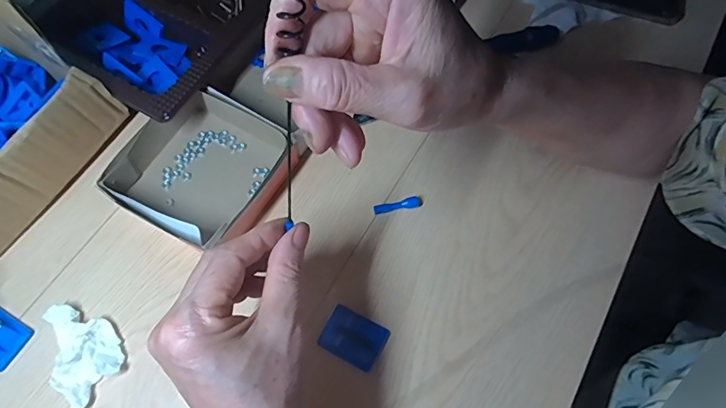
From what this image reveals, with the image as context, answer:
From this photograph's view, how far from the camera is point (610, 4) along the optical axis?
1.539 feet

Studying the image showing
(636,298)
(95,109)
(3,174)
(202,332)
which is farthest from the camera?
(636,298)

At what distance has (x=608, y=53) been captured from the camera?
44.7 cm

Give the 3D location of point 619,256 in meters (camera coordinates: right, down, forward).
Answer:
(0.209, 0.042, 0.369)

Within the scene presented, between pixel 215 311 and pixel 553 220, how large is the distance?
11.38 inches

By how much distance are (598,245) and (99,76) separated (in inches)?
17.41

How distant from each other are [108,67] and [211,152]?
4.54 inches

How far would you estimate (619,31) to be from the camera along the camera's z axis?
1.524 ft

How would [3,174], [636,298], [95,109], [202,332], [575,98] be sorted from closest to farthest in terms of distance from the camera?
[202,332] < [575,98] < [3,174] < [95,109] < [636,298]

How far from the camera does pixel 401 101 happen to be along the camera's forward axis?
196mm

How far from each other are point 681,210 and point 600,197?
0.056 metres

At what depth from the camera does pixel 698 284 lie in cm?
56.5

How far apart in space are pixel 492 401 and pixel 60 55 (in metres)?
0.420

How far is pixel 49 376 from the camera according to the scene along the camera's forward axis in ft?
1.050

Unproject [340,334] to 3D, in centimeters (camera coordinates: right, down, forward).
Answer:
(-1.7, 9.6, 32.6)

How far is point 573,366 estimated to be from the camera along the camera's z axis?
334 mm

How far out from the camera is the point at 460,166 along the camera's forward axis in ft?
1.290

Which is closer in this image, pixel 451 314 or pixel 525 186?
pixel 451 314

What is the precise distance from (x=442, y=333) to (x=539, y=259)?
103 mm

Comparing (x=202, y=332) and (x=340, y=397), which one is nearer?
(x=202, y=332)

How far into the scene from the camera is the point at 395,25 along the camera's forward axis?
197 millimetres

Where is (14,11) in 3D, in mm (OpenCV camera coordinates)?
(-241, -133, 305)

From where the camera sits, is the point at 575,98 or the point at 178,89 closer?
the point at 575,98
